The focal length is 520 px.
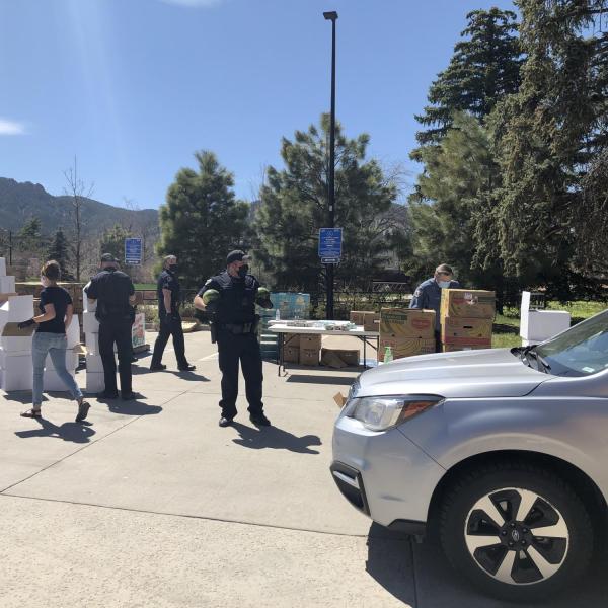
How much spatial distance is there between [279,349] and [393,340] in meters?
2.76

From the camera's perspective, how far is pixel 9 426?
557cm

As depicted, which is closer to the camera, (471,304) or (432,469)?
(432,469)

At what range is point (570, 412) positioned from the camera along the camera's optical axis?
8.14ft

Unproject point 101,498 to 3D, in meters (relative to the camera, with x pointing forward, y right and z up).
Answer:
(3.82, -1.50, -1.44)

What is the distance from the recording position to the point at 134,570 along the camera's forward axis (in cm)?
290

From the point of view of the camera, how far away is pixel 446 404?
8.75ft

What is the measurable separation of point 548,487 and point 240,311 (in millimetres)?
3754

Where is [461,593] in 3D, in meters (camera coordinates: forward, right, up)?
(2.71, 0.83, -1.52)

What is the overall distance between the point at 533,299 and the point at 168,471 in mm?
14591

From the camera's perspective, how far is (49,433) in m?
5.34

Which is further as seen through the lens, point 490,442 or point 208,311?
point 208,311

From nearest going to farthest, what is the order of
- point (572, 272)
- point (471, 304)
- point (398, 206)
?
1. point (471, 304)
2. point (572, 272)
3. point (398, 206)

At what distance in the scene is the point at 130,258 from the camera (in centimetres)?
1498

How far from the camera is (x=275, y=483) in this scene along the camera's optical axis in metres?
4.15

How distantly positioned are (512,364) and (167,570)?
92.1 inches

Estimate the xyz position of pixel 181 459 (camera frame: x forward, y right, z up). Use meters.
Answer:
(4.65, -1.10, -1.40)

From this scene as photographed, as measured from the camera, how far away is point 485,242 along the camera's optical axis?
49.4 feet

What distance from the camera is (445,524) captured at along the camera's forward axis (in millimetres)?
2611

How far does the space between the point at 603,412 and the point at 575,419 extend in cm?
13

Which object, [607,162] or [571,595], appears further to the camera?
[607,162]

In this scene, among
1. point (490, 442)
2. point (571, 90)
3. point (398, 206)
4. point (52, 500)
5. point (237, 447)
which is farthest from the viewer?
point (398, 206)

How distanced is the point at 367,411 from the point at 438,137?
24158 mm
